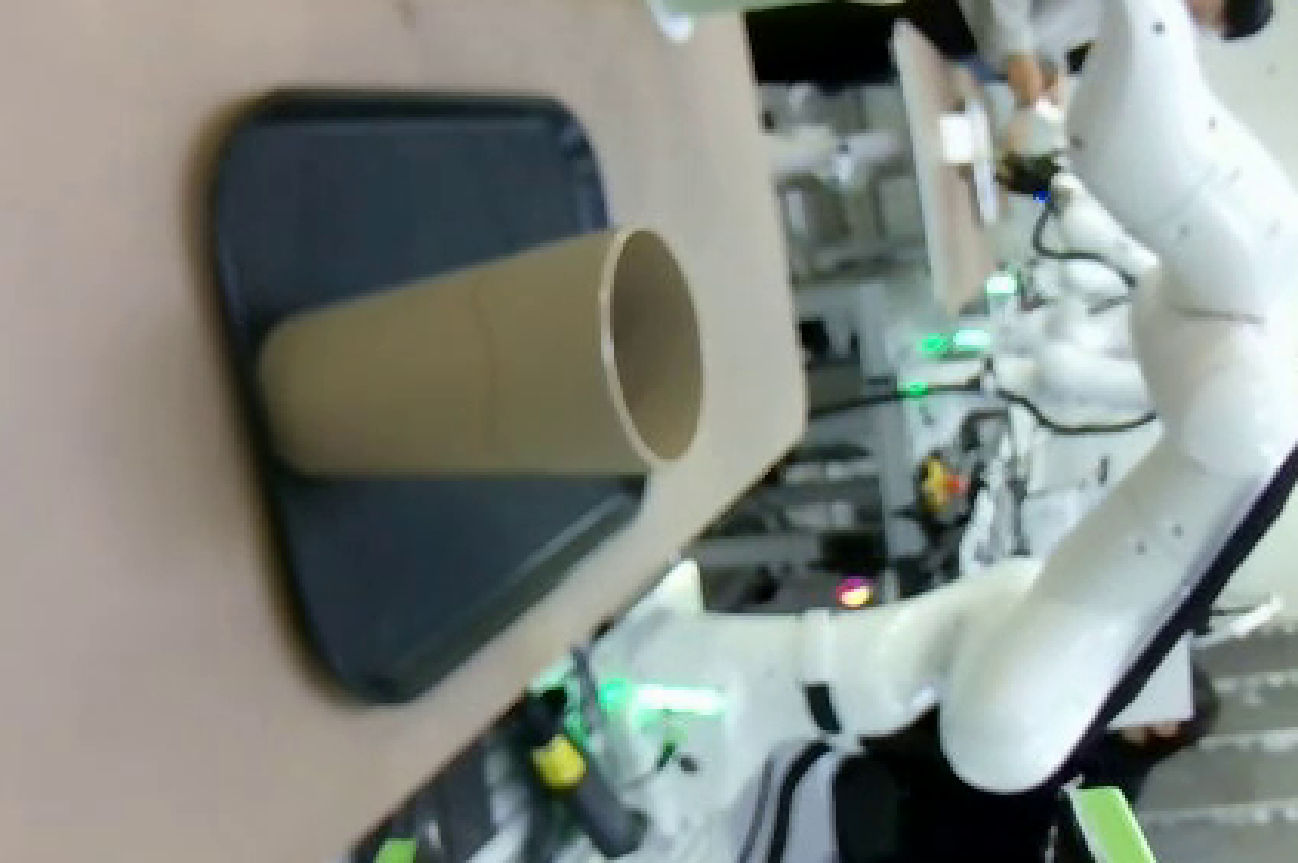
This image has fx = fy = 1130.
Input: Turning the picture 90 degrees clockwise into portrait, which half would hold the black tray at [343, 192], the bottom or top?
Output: top
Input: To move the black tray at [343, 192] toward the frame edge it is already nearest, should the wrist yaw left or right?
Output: right
